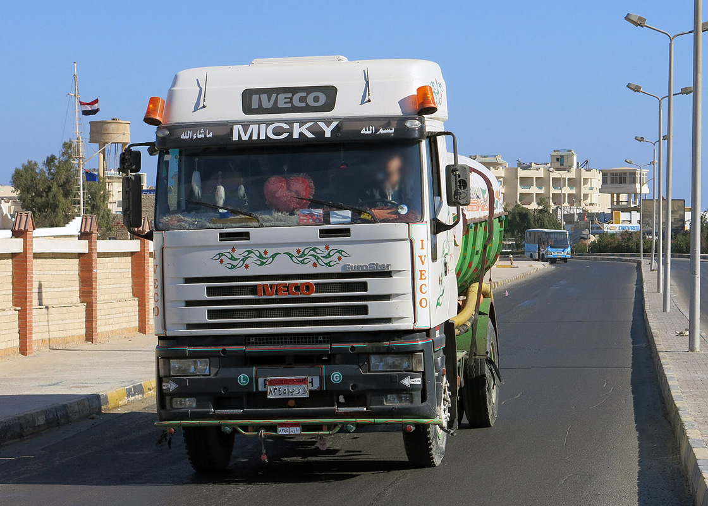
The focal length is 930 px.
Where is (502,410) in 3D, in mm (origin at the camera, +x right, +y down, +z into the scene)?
(1741, 1837, 10906)

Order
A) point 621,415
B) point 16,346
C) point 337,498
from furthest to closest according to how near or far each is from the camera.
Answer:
point 16,346
point 621,415
point 337,498

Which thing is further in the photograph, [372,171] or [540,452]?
[540,452]

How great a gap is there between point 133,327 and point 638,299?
19665 mm

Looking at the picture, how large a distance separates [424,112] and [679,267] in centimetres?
5914

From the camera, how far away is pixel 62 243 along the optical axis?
16.7 m

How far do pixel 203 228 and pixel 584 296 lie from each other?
29.3 meters

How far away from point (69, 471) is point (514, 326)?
53.9ft

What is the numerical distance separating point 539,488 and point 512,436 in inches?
88.9

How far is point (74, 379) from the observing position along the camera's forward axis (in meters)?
12.9

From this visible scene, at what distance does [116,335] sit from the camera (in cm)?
1897

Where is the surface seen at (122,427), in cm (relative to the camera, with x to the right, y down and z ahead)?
(-252, 190, 1016)

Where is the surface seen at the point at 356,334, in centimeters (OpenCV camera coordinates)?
(2, 61, 695)

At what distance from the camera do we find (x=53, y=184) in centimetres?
6047

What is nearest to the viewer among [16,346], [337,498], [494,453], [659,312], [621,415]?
[337,498]

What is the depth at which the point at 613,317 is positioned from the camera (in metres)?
25.4

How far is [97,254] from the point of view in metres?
18.0

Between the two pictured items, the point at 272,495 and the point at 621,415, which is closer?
the point at 272,495

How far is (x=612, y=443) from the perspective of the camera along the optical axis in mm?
8781

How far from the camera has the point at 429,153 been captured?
726cm

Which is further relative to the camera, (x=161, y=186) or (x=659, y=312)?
(x=659, y=312)

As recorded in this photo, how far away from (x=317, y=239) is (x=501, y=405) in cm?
526

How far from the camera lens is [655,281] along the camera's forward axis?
142 ft
